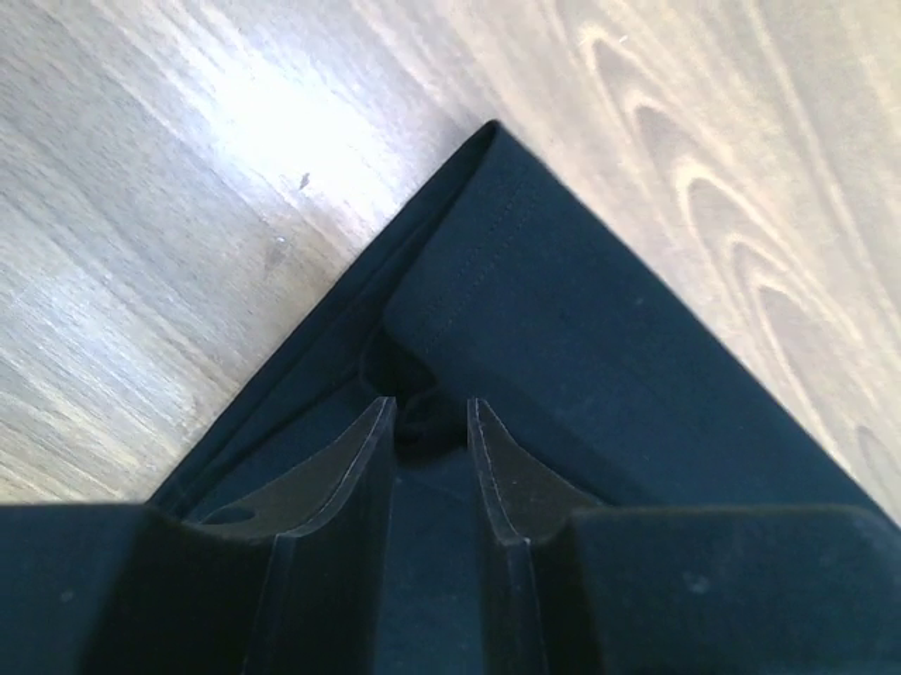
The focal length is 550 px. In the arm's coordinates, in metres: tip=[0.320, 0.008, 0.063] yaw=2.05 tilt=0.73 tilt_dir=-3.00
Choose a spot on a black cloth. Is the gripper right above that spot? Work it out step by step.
Black cloth: at (496, 294)
Where the gripper would land: (396, 371)
Gap right in the picture ≈ 0.036 m
Gap up in the picture ≈ 0.026 m
Picture right, in the arm's axes = (cos(yaw), sin(yaw)) = (cos(2.05), sin(2.05)) = (-0.461, 0.887)
Picture up, in the arm's axes = (-sin(yaw), cos(yaw)) = (-0.887, -0.461)
Move = gap right × picture right + gap up × picture up = 0.036 × (-0.461, 0.887) + 0.026 × (-0.887, -0.461) = (-0.040, 0.020) m
Target = tip + move = (0.320, 0.008) + (-0.040, 0.020) = (0.280, 0.028) m
Length of the move = √((-0.040)² + 0.020²) = 0.045 m
Lined up (within 0.02 m)? 0.045 ≥ 0.02, so no
